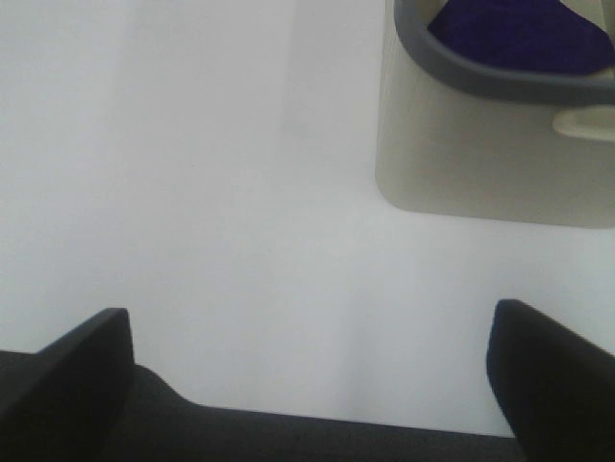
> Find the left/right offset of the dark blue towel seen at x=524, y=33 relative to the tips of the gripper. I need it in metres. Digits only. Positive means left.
-0.214
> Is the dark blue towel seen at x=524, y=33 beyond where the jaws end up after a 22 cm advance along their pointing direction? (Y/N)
Y
